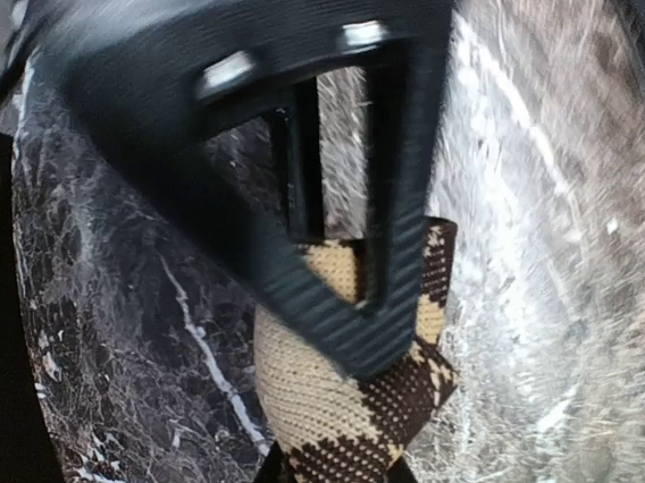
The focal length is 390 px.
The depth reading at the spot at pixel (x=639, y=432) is 5 in.
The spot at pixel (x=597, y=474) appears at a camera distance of 5 in.
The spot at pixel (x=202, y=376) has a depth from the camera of 6 in.
